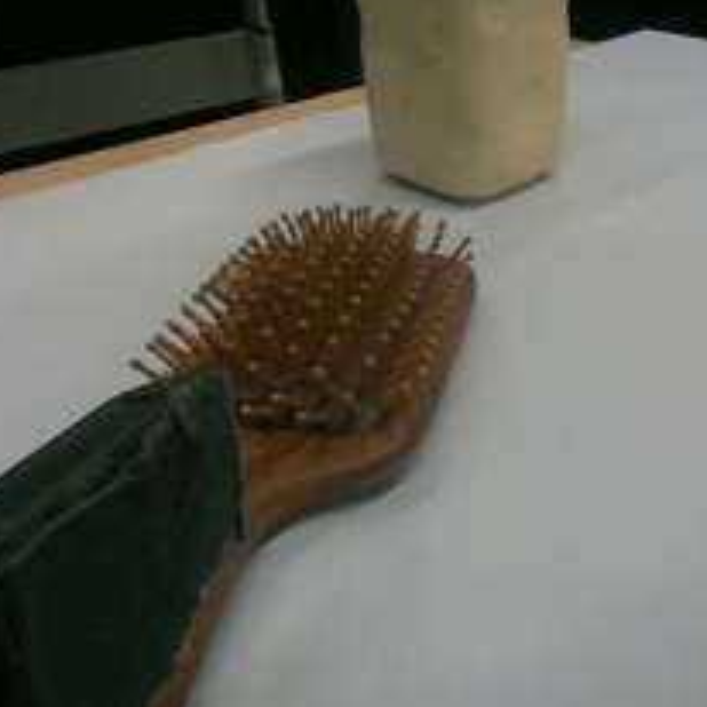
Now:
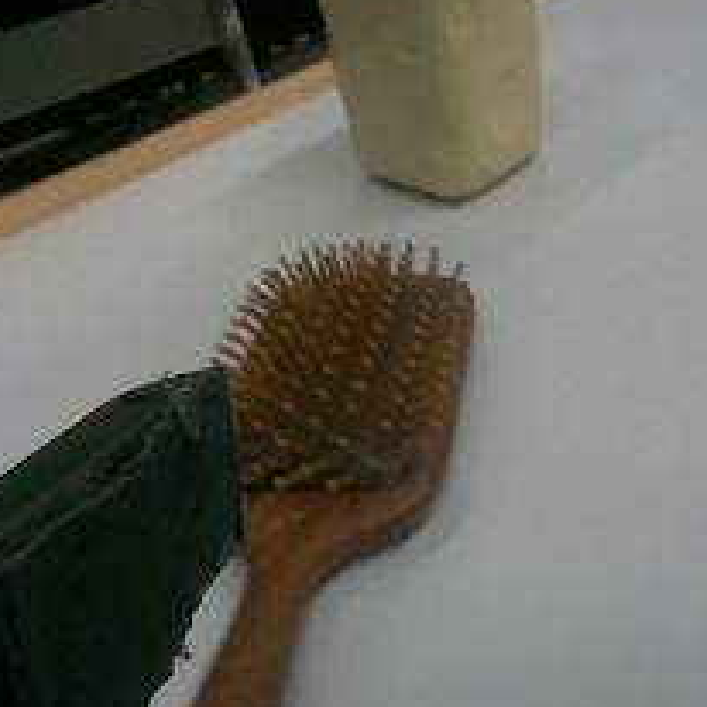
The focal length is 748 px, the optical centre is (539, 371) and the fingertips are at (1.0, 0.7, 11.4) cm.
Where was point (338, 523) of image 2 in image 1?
[303, 463]
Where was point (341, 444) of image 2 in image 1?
[317, 376]
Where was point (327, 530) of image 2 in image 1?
[291, 469]
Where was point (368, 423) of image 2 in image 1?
[350, 360]
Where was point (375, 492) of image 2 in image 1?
[348, 436]
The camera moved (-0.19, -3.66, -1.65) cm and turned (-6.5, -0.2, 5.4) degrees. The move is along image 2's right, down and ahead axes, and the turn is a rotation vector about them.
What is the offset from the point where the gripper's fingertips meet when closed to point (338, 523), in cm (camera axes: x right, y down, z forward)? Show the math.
Match in image 1: (303, 463)
Lens distortion: small
Corrected for the turn = (303, 463) rotated by (6.5, 0.2, -5.4) degrees = (314, 399)
Parallax in y = 399 - 523 = -124 px
Pixels from centre = 399 - 371 = 28 px
Depth = (focal length * move down - pixels from centre * move ahead) / parallax = (748 * (-3.66) - 28 * (-1.65)) / (-124) = (-2737.68 - (-46.2)) / (-124) = -2691.48 / (-124) = 21.7 cm
Right of the camera = (x - centre x) * depth / focal length = (338 - 539) * 21.7 / 748 = -5.8 cm
Down from the camera = (y - centre y) * depth / focal length = (523 - 371) * 21.7 / 748 = 4.4 cm
Offset = (right, down, depth) - fingertips = (-5.8, 4.4, 21.7) - (1.0, 0.7, 11.4) = (-6.8, 3.7, 10.3) cm
Between the fingers? no
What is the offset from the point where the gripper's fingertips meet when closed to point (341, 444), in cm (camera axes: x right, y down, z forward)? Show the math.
Match in image 1: (317, 376)
Lens distortion: small
Corrected for the turn = (317, 376) rotated by (6.5, 0.2, -5.4) degrees = (316, 312)
Parallax in y = 312 - 444 = -132 px
Pixels from centre = 312 - 371 = -59 px
Depth = (focal length * move down - pixels from centre * move ahead) / parallax = (748 * (-3.66) - (-59) * (-1.65)) / (-132) = (-2737.68 - 97.35) / (-132) = -2835.03 / (-132) = 21.5 cm
Right of the camera = (x - centre x) * depth / focal length = (341 - 539) * 21.5 / 748 = -5.7 cm
Down from the camera = (y - centre y) * depth / focal length = (444 - 371) * 21.5 / 748 = 2.1 cm
Offset = (right, down, depth) - fingertips = (-5.7, 2.1, 21.5) - (1.0, 0.7, 11.4) = (-6.7, 1.4, 10.1) cm
Between the fingers? no
